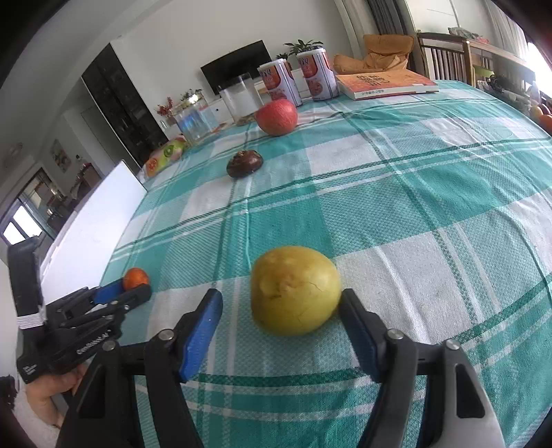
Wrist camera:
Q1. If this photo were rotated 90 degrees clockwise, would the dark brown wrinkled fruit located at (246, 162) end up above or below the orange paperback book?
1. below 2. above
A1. 2

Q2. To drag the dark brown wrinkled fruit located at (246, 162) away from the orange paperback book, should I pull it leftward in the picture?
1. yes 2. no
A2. 1

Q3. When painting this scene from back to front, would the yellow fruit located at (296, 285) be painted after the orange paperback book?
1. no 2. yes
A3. 2

